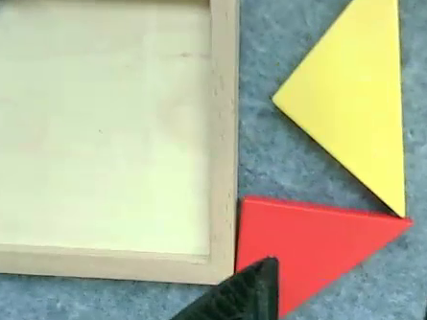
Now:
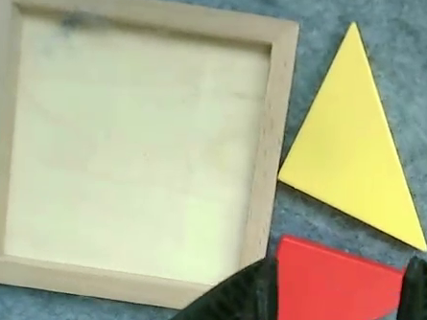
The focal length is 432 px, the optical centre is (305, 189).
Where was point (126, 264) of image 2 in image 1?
[96, 242]
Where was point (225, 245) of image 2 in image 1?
[193, 214]
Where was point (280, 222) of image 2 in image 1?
[246, 185]
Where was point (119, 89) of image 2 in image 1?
[59, 62]
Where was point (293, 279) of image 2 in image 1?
[263, 241]
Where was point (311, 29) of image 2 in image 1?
out of view
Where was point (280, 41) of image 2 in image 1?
out of view
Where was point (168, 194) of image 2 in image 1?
[127, 167]
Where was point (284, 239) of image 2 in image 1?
[250, 202]
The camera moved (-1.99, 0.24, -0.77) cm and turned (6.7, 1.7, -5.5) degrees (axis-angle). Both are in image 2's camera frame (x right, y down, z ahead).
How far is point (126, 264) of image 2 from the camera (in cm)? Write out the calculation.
In image 1: (96, 242)
Lens distortion: small
Without the rotation = (96, 242) rotated by (-6.7, -1.7, 5.5) degrees = (69, 274)
Parallax in x = 69 - 126 = -57 px
Pixels from centre = 69 - 305 = -236 px
Depth = (focal length * move right - pixels from centre * move ahead) / parallax = (432 * (-1.99) - (-236) * (-0.77)) / (-57) = (-859.68 - 181.72) / (-57) = -1041.4 / (-57) = 18.3 cm
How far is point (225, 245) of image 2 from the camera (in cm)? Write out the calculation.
In image 1: (193, 214)
Lens distortion: small
Without the rotation = (193, 214) rotated by (-6.7, -1.7, 5.5) degrees = (173, 254)
Parallax in x = 173 - 225 = -52 px
Pixels from centre = 173 - 305 = -132 px
Depth = (focal length * move right - pixels from centre * move ahead) / parallax = (432 * (-1.99) - (-132) * (-0.77)) / (-52) = (-859.68 - 101.64) / (-52) = -961.32 / (-52) = 18.5 cm
